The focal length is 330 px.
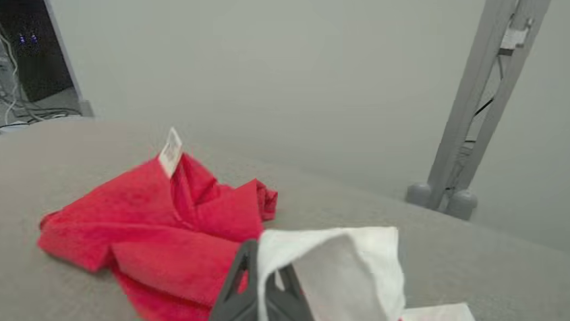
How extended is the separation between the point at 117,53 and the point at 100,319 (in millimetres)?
797

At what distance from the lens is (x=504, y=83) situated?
0.504 m

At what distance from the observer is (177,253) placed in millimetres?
207

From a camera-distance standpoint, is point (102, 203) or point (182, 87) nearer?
point (102, 203)

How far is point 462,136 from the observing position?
1.803ft

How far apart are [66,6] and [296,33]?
0.643m

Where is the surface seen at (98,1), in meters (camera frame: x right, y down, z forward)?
(-0.432, -0.366, 0.793)

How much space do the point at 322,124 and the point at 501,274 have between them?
430mm

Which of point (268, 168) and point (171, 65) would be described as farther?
point (171, 65)

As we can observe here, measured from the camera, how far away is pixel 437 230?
307mm

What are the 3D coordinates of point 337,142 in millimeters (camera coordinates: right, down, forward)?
(96, -32, 646)

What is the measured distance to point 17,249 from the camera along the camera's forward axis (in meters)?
0.255

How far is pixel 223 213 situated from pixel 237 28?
508 millimetres

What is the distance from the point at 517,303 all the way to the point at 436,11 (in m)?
0.407

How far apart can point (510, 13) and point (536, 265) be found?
0.346 metres

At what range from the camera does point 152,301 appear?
20.6 centimetres

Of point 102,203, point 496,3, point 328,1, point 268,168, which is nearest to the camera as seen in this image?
point 102,203

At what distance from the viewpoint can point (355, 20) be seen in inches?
21.91

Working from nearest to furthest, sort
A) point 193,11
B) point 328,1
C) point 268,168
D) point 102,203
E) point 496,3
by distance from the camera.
point 102,203
point 268,168
point 496,3
point 328,1
point 193,11

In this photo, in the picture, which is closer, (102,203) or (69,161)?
(102,203)

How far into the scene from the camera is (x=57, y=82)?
166.5cm

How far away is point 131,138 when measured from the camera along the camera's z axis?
1.597 ft

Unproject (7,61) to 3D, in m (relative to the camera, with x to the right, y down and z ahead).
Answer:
(-1.171, -0.422, 1.364)
